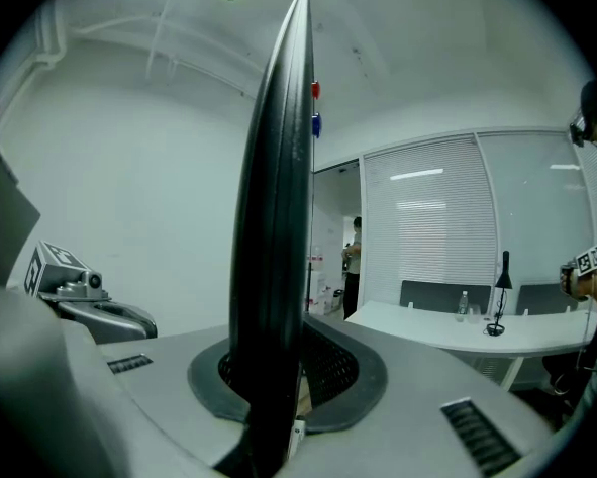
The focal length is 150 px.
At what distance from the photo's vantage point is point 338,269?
307.0cm

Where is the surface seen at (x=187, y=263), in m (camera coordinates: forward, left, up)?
(1.222, 1.028, -0.230)

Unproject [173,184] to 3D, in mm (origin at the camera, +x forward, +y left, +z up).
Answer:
(1127, 1158, 503)

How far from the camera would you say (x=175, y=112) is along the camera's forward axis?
41.17 inches

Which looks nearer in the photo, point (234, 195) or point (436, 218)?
point (436, 218)

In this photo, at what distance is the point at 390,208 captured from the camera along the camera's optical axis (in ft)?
4.35

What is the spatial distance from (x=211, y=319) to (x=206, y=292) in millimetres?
298

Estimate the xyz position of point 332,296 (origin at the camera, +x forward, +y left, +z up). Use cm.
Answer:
(284.0, -66.8, -111.8)

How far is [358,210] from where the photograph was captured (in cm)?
305.9

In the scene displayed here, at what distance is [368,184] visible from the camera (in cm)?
147.7

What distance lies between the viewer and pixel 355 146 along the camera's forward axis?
1.60 m

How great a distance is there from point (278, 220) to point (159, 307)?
1674mm

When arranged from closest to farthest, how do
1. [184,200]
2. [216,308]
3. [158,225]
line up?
1. [158,225]
2. [184,200]
3. [216,308]

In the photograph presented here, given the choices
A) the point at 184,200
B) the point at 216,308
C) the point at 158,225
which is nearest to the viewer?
the point at 158,225

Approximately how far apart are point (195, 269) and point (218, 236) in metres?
0.39

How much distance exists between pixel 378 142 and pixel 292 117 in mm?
1914

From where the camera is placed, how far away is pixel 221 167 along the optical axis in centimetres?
145.5

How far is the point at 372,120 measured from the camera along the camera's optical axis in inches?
57.11

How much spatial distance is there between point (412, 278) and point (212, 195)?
6.719 feet

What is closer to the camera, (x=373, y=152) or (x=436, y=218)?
(x=436, y=218)

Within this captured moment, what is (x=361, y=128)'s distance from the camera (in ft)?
5.06

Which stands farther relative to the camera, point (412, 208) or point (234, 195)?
point (234, 195)

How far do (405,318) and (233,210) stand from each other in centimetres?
185.9
